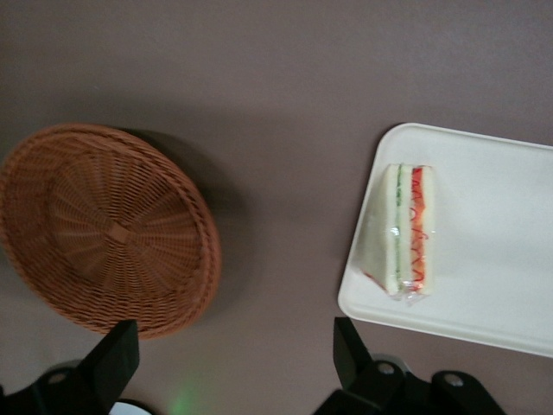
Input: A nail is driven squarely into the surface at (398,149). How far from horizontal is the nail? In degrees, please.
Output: 89
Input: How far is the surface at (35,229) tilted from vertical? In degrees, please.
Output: 32
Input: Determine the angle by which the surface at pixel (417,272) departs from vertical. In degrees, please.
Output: 45
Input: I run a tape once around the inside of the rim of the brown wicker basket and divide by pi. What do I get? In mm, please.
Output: 272
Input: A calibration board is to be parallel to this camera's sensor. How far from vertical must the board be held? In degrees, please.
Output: 68
